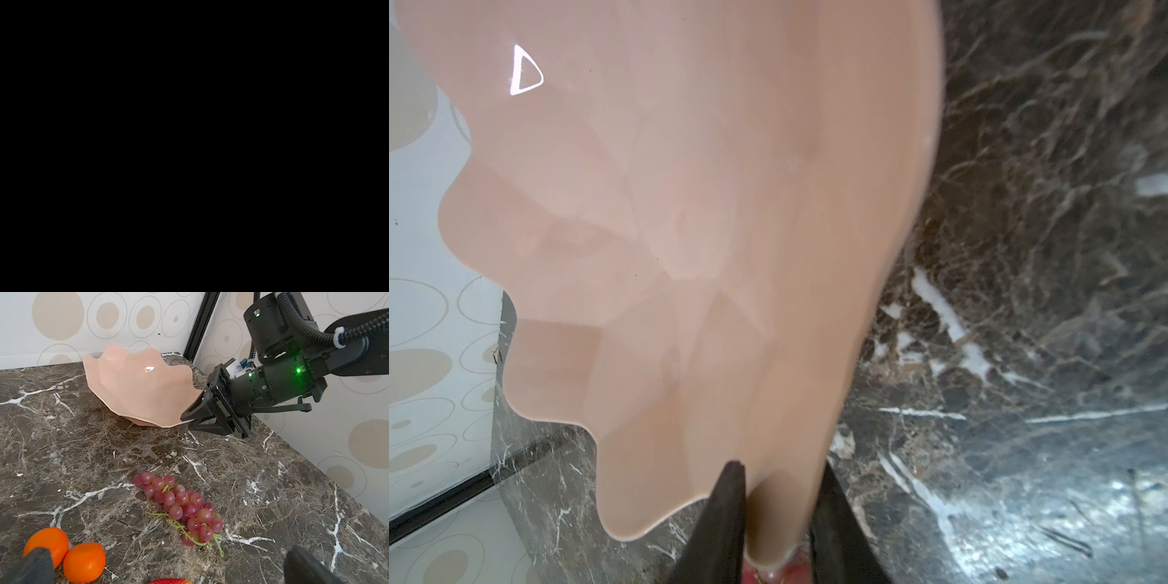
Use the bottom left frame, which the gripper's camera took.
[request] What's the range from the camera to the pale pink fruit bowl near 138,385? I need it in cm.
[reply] 52.8 cm
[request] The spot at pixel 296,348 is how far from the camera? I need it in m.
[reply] 0.299 m
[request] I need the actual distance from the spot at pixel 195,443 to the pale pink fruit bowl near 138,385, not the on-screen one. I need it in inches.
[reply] 7.1 in
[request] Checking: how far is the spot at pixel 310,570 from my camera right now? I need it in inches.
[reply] 3.4 in
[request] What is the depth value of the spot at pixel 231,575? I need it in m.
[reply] 0.336 m
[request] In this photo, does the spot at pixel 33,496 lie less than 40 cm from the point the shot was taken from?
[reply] yes
